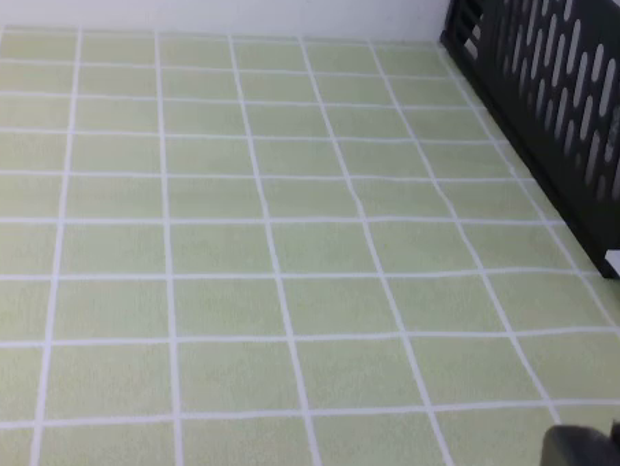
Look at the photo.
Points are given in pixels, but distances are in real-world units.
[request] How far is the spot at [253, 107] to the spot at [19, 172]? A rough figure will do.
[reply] Around 15cm, point to point.
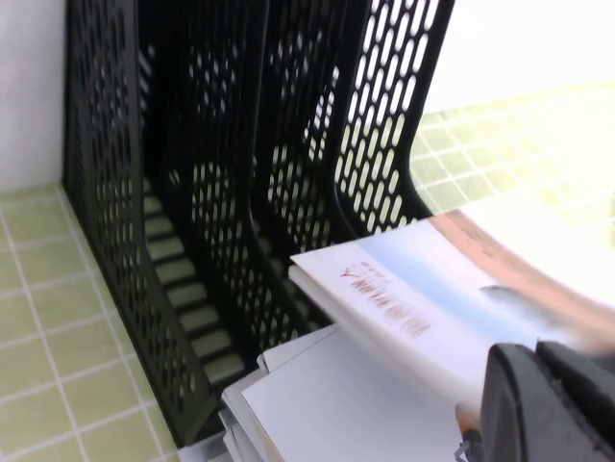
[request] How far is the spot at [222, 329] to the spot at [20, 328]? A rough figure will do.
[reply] Around 16cm, point to point.
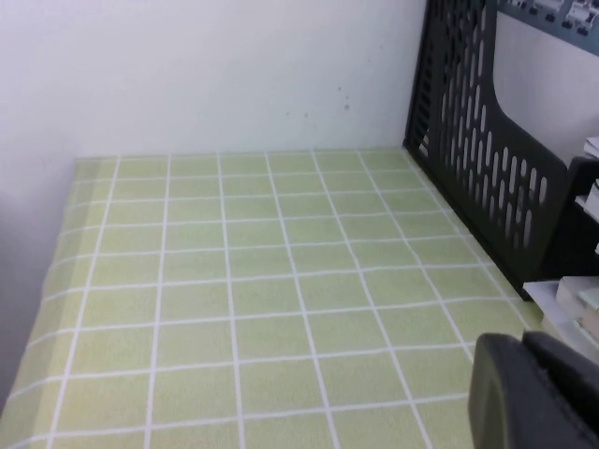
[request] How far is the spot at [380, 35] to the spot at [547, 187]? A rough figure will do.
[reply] Around 28cm, point to point.
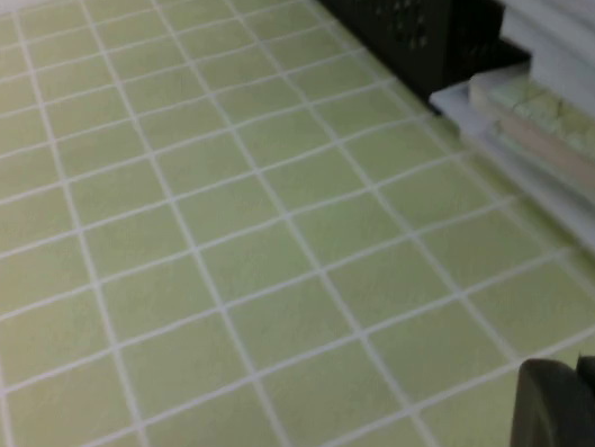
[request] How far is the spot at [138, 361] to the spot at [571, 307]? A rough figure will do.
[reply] Around 19cm, point to point.
